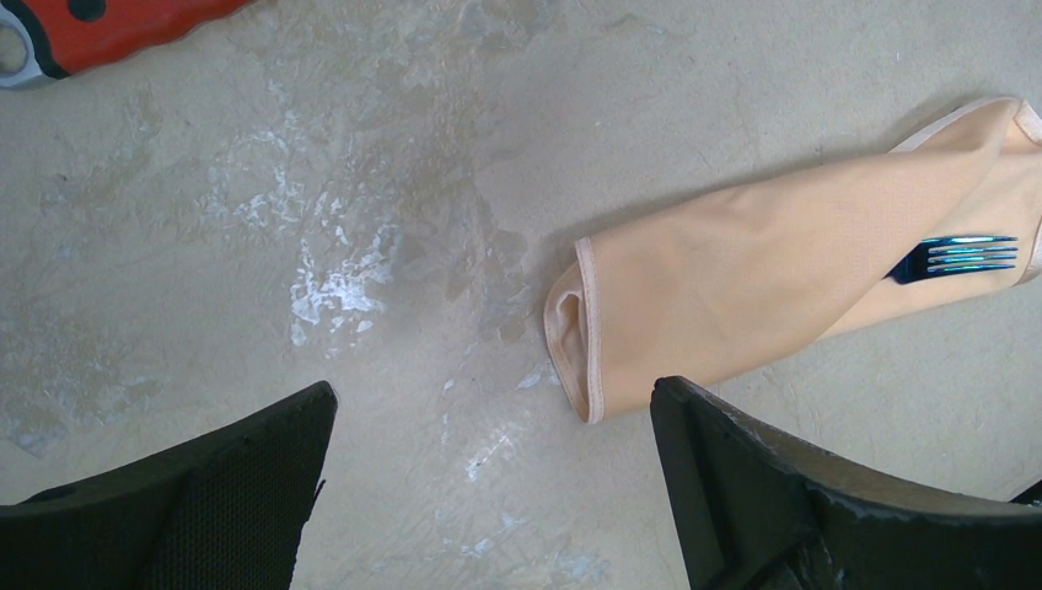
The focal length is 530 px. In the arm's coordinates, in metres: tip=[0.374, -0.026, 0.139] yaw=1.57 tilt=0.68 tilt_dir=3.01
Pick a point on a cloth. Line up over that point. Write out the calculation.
Cloth: pixel (707, 288)
Going straight down, the gripper lands at: (485, 308)
Gap right in the image ~ 0.109 m
Gap up in the image ~ 0.013 m
Image right, in the arm's axes = (cos(yaw), sin(yaw)) = (cos(1.57), sin(1.57)) = (0.001, 1.000)
Image up, in the arm's axes = (-sin(yaw), cos(yaw)) = (-1.000, 0.001)
Move = gap right * image right + gap up * image up = 0.109 * (0.001, 1.000) + 0.013 * (-1.000, 0.001) = (-0.013, 0.109) m
New position = tip + move = (0.374, -0.026) + (-0.013, 0.109) = (0.361, 0.083) m
Distance to move = sqrt((-0.013)**2 + 0.109**2) = 0.110 m
Lined up to begin with (within 0.02 m)? 0.110 >= 0.02, so no
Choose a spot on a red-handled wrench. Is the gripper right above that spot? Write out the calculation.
Red-handled wrench: pixel (81, 33)
Going straight down, the gripper lands at: (485, 308)
Gap right in the image ~ -0.164 m
Gap up in the image ~ 0.120 m
Image right, in the arm's axes = (cos(yaw), sin(yaw)) = (cos(1.57), sin(1.57)) = (0.001, 1.000)
Image up, in the arm's axes = (-sin(yaw), cos(yaw)) = (-1.000, 0.001)
Move = gap right * image right + gap up * image up = -0.164 * (0.001, 1.000) + 0.120 * (-1.000, 0.001) = (-0.120, -0.164) m
New position = tip + move = (0.374, -0.026) + (-0.120, -0.164) = (0.254, -0.190) m
Distance to move = sqrt((-0.120)**2 + (-0.164)**2) = 0.203 m
Lined up (within 0.02 m)? 0.203 >= 0.02, so no
